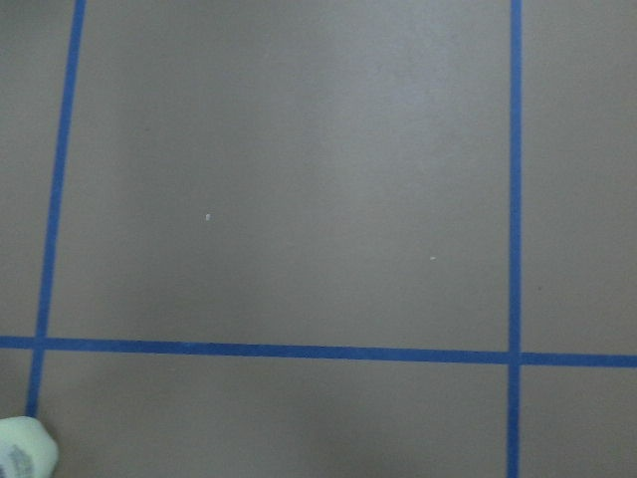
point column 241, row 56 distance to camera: 16.5 in
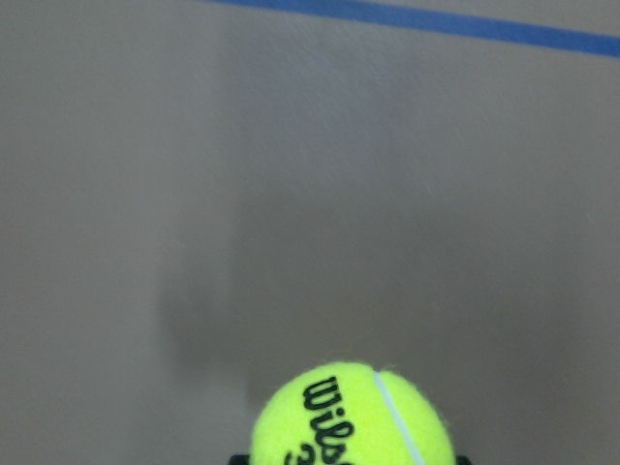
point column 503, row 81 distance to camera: 8.1 in
